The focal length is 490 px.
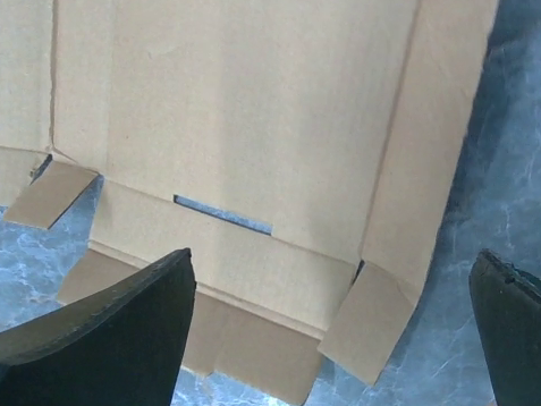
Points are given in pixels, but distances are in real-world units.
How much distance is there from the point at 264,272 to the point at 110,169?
90mm

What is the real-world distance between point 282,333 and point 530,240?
106 mm

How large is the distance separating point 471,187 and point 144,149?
0.14 m

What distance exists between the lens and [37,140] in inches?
9.79

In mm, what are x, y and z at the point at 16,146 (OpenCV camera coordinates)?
(-117, -26, 247)

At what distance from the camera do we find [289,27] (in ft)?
0.64

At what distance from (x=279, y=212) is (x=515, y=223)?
0.308 ft

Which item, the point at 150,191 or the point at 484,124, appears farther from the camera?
the point at 150,191

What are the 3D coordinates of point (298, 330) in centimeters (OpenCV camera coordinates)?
(1.2, 5.3, 20.5)

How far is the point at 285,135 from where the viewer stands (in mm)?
202

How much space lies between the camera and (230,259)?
0.714 ft

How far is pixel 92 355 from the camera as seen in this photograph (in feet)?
0.30

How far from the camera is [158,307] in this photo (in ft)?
0.40

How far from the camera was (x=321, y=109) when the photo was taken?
0.635 ft

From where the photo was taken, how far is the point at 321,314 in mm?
201

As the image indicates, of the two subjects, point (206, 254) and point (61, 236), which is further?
point (61, 236)

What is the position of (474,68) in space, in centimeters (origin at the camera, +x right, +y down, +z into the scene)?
(6.2, -4.1, 14.2)

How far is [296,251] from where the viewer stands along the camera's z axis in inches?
8.12

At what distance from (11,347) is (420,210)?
125 mm

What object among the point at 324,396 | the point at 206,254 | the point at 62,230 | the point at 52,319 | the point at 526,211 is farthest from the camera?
the point at 62,230

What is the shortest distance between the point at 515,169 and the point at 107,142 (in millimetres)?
180

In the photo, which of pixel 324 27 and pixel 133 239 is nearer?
pixel 324 27

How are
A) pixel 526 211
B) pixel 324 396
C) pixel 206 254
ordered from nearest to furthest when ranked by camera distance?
pixel 526 211 → pixel 324 396 → pixel 206 254
